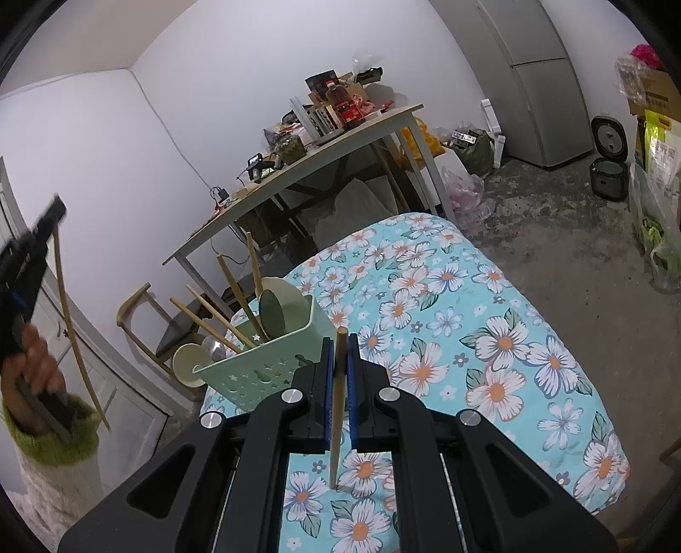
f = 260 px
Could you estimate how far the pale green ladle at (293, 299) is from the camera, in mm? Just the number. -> 264
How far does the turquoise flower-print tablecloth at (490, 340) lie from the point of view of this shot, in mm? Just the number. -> 258
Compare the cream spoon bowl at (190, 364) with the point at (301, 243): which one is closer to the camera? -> cream spoon bowl at (190, 364)
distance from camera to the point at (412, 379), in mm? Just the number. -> 284
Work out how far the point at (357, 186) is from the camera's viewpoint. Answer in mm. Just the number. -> 1362
